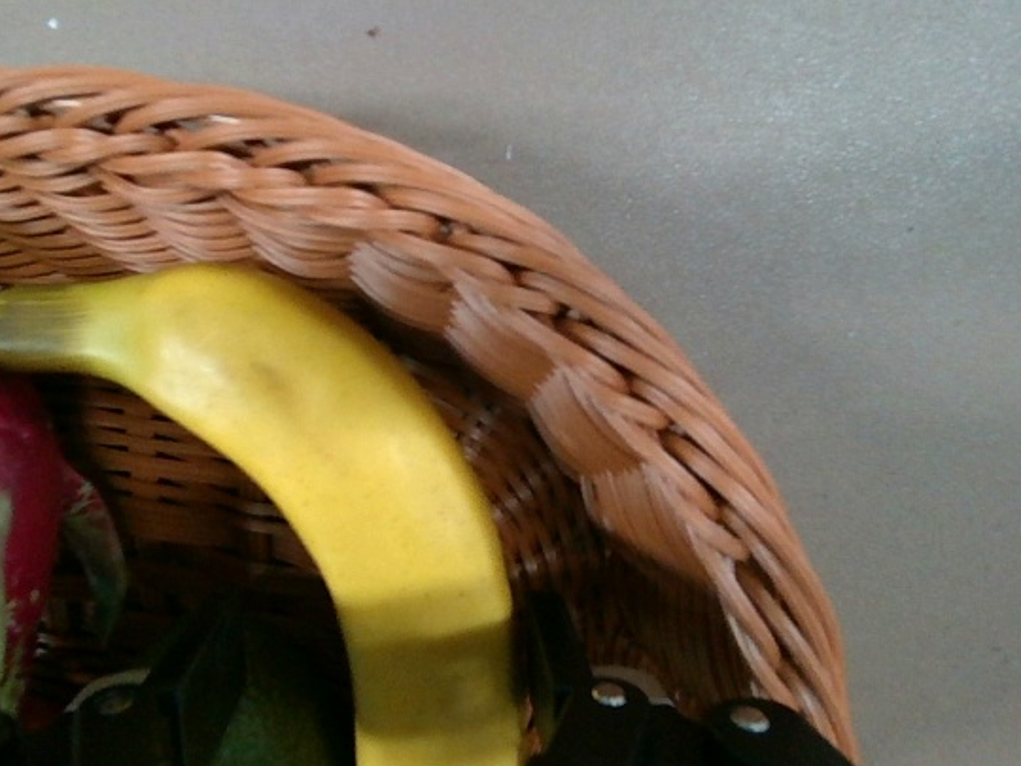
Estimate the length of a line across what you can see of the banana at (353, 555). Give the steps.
Actual span ≈ 11.5 cm
Edges: (121, 279), (516, 749)
Span in pixels = √((516 - 121)² + (749 - 279)²) = 614 px
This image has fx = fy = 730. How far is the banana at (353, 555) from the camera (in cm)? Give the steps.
Distance = focal length × actual span / span in pixels = 730 × 11.5 / 614 = 13.7 cm
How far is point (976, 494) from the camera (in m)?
0.166
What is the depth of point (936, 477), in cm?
16.7
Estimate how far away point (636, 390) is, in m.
0.110
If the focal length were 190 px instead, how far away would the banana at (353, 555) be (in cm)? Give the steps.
Distance = focal length × actual span / span in pixels = 190 × 11.5 / 614 = 3.6 cm
